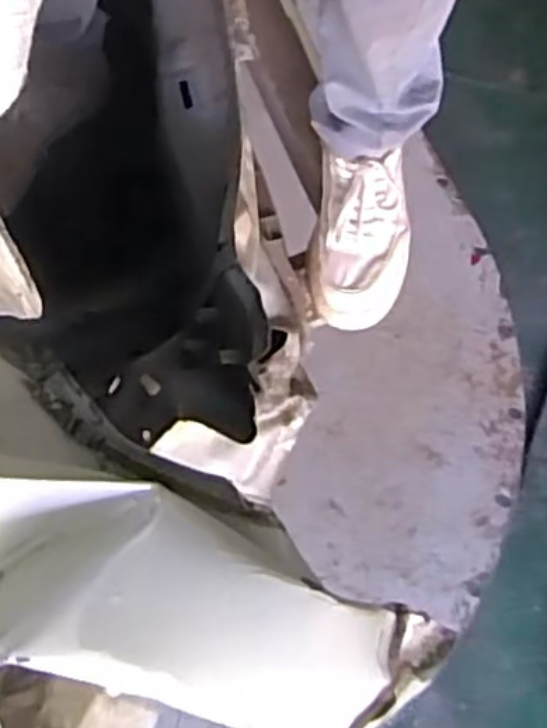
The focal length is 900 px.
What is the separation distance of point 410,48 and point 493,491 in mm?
876

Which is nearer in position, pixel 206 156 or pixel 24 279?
pixel 24 279

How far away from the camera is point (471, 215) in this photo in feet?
5.36

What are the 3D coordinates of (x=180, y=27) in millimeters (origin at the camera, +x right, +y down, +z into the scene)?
(-84, -304, 785)

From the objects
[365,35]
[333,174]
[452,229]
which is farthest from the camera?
[452,229]

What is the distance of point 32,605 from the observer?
34.3cm

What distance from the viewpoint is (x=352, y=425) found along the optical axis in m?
1.44

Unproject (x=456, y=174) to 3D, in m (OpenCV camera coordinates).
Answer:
(0.357, -0.370, 1.741)

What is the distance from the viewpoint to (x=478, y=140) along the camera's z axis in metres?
1.78

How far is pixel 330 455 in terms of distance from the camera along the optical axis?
141.3cm

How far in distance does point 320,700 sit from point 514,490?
1179 millimetres

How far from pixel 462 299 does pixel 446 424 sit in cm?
22.6

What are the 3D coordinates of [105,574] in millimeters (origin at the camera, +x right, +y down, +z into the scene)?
(-64, 80, 345)

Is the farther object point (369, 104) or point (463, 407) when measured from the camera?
point (463, 407)

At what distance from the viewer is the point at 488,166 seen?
5.777ft

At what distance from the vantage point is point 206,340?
1.978 ft

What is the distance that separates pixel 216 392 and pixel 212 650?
0.755ft

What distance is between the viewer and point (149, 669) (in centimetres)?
34.0

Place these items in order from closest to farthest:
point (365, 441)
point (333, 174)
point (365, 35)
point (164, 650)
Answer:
1. point (164, 650)
2. point (365, 35)
3. point (333, 174)
4. point (365, 441)

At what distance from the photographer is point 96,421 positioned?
0.41 meters

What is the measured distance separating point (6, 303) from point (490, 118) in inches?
63.08

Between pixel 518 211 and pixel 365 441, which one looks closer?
pixel 365 441

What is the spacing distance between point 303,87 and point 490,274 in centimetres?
67.3
